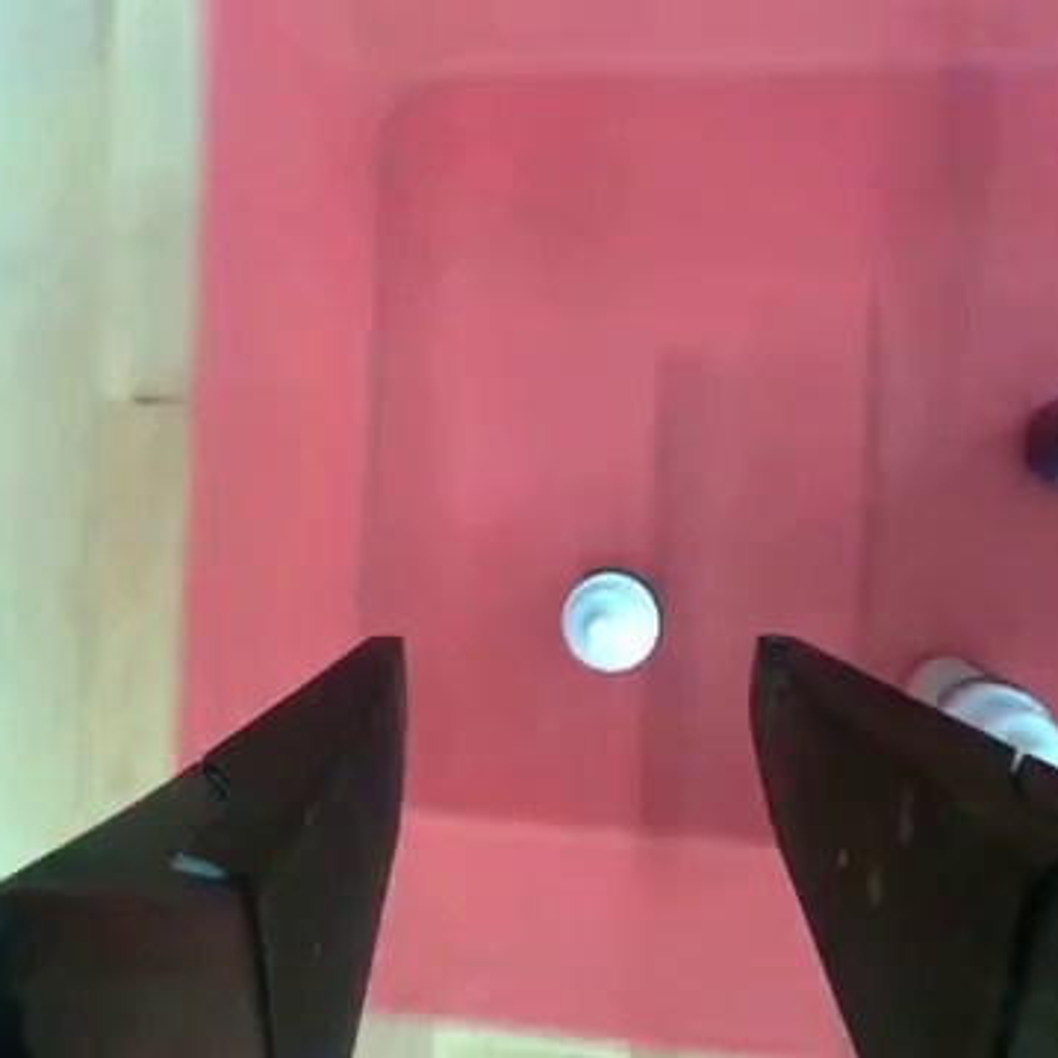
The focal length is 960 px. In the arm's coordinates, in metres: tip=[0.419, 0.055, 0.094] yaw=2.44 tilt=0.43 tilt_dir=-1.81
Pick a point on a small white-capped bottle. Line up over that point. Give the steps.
Small white-capped bottle: at (608, 623)
Going straight down, the gripper lands at: (648, 631)
Gap right in the picture ≈ -0.008 m
Gap up in the picture ≈ 0.001 m
Picture right, in the arm's axes = (cos(yaw), sin(yaw)) = (cos(2.44), sin(2.44)) = (-0.764, 0.645)
Picture up, in the arm's axes = (-sin(yaw), cos(yaw)) = (-0.645, -0.764)
Move = gap right × picture right + gap up × picture up = -0.008 × (-0.764, 0.645) + 0.001 × (-0.645, -0.764) = (0.005, -0.006) m
Target = tip + move = (0.419, 0.055) + (0.005, -0.006) = (0.424, 0.049) m
Length of the move = √(0.005² + (-0.006)²) = 0.008 m
Lined up already (within 0.02 m)? 0.008 < 0.02, so yes
